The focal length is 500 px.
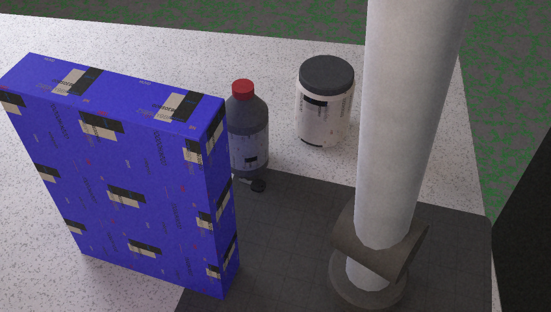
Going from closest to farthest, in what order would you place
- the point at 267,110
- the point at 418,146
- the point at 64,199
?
the point at 418,146 → the point at 64,199 → the point at 267,110

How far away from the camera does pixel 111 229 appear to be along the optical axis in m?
0.58

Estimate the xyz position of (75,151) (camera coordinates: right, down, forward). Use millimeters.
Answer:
(-194, -5, 485)

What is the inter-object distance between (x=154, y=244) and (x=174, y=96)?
8.21 inches

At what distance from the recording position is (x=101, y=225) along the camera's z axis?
0.59m

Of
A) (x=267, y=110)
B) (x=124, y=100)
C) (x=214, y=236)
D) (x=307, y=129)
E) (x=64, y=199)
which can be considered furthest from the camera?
(x=307, y=129)

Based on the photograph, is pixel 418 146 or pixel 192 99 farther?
pixel 192 99

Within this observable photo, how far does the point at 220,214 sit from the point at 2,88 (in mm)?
233

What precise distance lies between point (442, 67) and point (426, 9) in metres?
0.05

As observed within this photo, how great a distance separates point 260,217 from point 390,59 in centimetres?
44.4

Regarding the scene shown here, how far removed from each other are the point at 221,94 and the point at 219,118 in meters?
0.45

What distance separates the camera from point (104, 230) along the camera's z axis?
0.59 meters

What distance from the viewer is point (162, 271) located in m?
0.62

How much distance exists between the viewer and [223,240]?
55.5 cm

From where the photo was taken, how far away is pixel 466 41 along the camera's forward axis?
2483 mm

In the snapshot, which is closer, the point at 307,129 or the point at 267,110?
the point at 267,110

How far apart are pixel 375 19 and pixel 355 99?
597 mm

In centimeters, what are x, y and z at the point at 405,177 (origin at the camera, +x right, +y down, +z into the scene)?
(10.3, 1.7, 40.0)

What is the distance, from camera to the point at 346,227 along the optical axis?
0.54 m

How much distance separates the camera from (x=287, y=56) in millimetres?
957

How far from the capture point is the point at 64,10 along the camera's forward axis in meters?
2.64

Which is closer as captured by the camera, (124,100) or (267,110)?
(124,100)

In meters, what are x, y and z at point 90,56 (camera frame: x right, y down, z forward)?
(-0.351, -0.189, 0.953)
